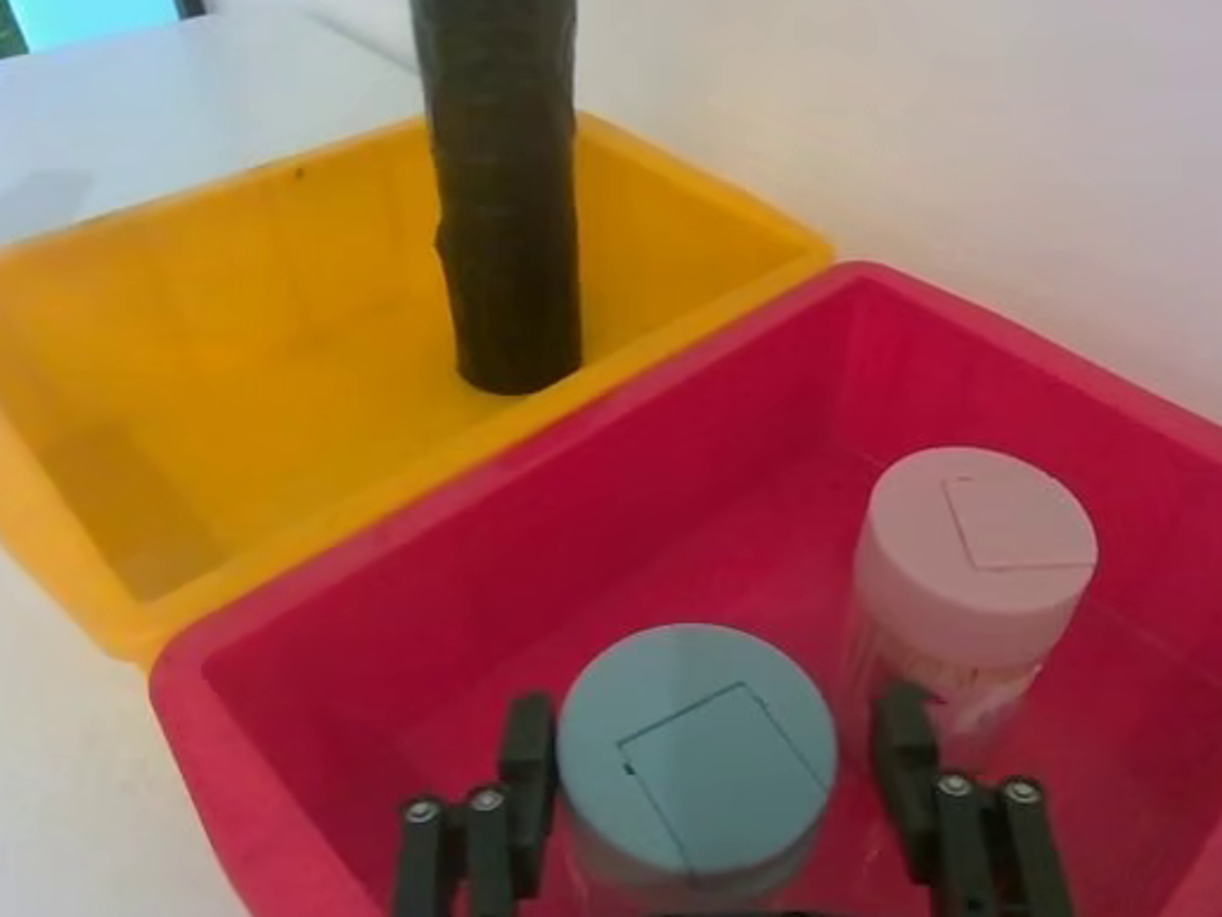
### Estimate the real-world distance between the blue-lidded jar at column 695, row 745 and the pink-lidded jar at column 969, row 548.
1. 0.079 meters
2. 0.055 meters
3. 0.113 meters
1

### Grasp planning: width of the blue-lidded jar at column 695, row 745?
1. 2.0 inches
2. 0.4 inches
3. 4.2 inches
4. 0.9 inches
1

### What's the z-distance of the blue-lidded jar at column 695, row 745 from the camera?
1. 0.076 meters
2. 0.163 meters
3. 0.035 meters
2

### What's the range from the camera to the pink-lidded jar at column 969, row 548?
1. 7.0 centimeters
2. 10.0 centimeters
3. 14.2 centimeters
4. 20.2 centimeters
4

